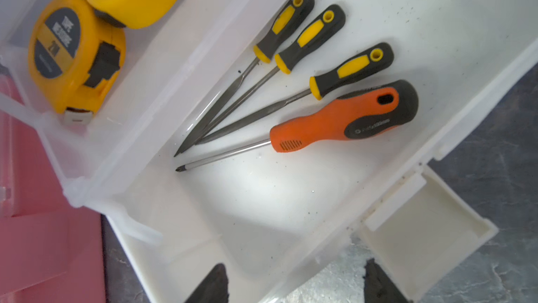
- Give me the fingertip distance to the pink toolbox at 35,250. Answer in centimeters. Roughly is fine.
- 22 centimeters
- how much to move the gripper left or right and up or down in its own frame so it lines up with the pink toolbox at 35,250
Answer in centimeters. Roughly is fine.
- left by 20 centimeters, down by 6 centimeters
